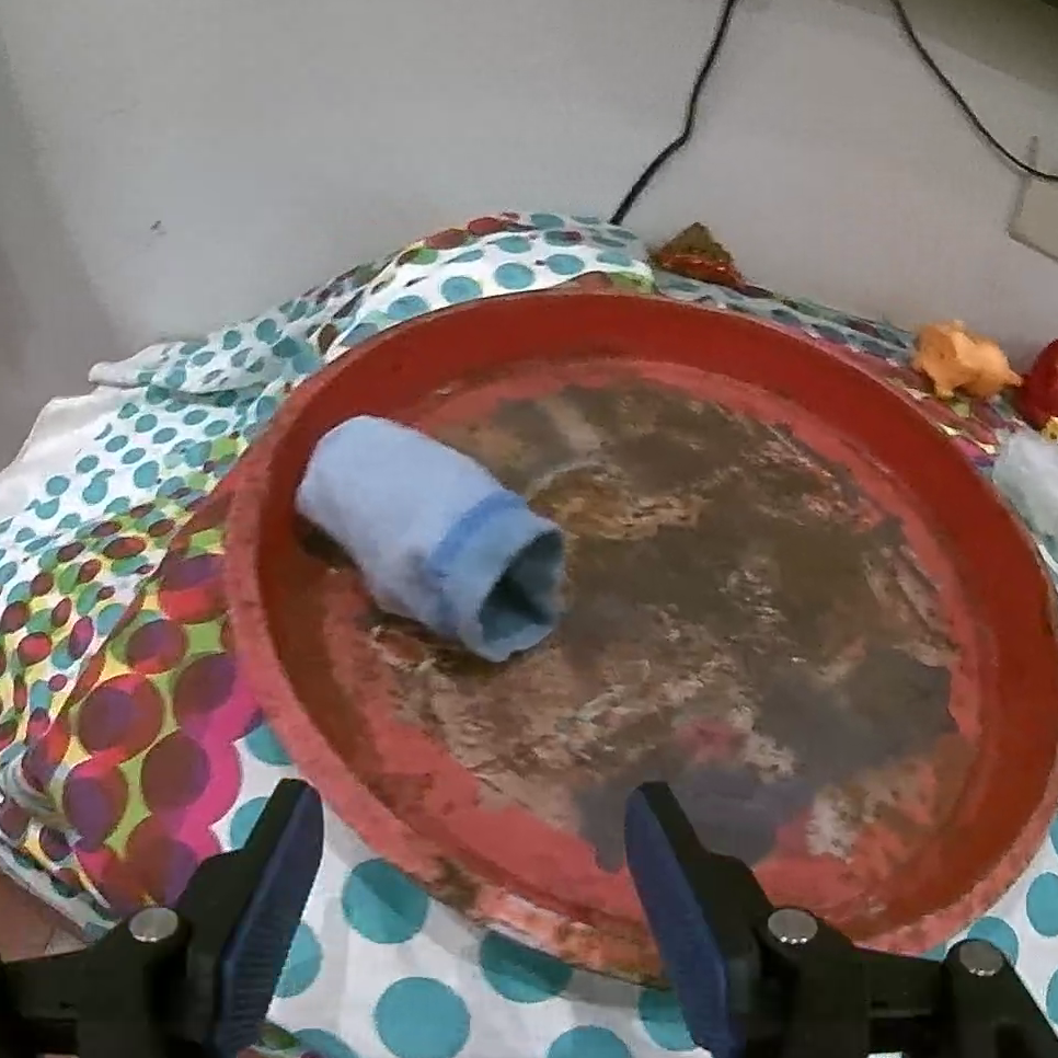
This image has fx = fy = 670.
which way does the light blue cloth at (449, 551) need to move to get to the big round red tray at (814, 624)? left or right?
right
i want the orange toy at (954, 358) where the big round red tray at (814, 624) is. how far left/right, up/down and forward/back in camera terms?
left 7.0 in, down 6.6 in, back 3.7 in
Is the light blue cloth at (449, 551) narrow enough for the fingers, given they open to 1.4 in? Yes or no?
no
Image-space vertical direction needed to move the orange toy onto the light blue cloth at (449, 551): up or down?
down
